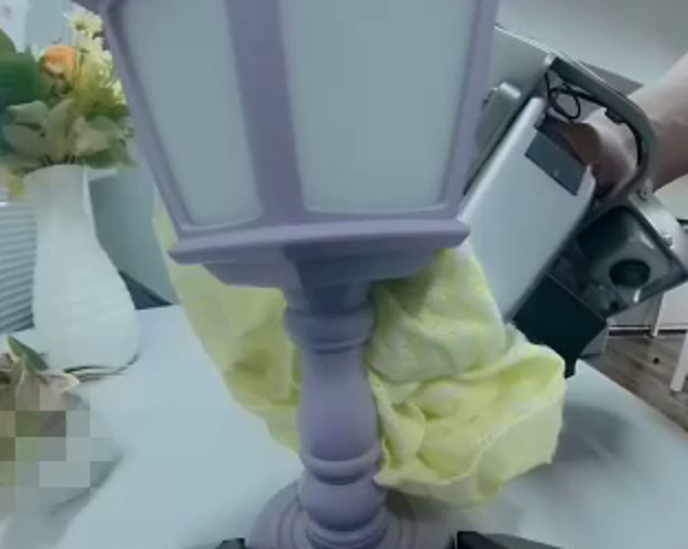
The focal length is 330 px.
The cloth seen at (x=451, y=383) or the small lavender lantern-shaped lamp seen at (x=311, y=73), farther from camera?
The cloth.

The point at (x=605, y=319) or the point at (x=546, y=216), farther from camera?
The point at (x=605, y=319).

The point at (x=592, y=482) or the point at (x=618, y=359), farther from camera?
The point at (x=618, y=359).

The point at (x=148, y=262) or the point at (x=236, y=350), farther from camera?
The point at (x=148, y=262).

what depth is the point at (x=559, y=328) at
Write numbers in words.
Fourteen centimetres.

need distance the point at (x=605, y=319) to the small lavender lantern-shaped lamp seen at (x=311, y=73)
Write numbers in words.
Seventeen centimetres.

